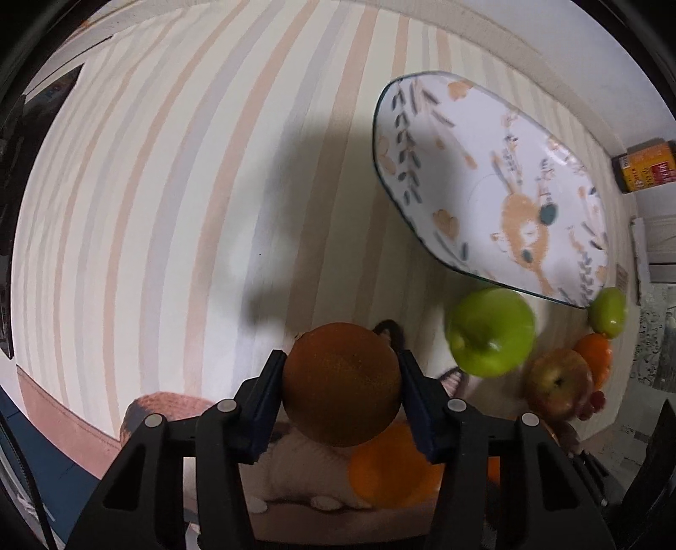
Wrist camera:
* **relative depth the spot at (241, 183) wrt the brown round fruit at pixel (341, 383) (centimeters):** 5.8
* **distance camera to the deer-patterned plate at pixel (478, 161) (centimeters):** 15.6
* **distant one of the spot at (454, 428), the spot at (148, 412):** spot at (148, 412)
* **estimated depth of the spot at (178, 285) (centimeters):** 13.8
